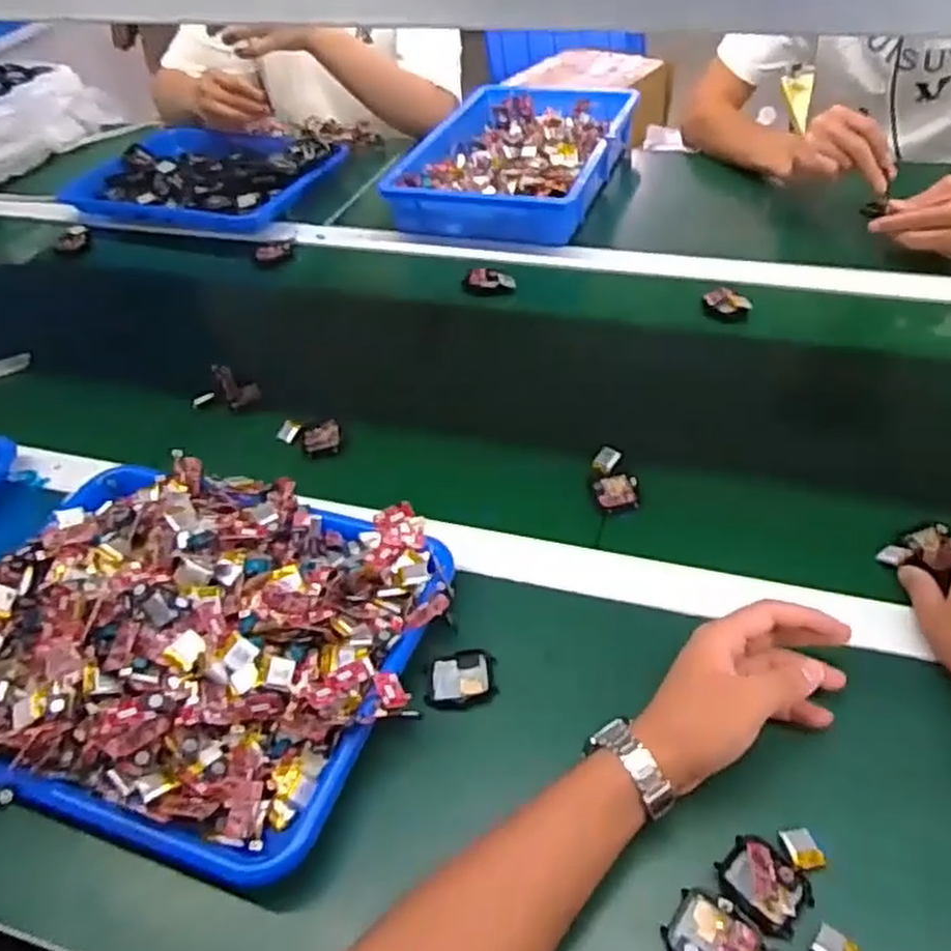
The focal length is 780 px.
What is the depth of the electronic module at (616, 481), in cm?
64.7
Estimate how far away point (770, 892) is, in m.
0.42
